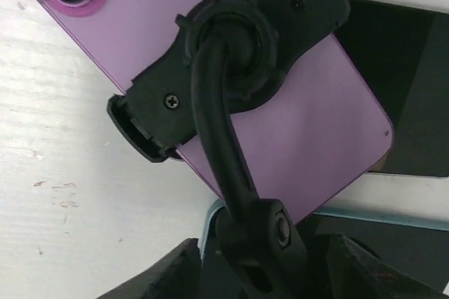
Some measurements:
If the camera turned toward the black phone near (434, 92) and badly overshot, from which edge of the view would the black phone near (434, 92) leave, left or right?
(A) left (B) right
A
To list the black phone near (434, 92) ahead of the purple phone near (305, 135) when naming things across the image from one edge to the other, which edge, right or left, do you begin at?
(A) right (B) left
A
Looking at this photo directly, which side of the picture is the purple phone near (305, 135) on, right or left?
(A) right (B) left
A
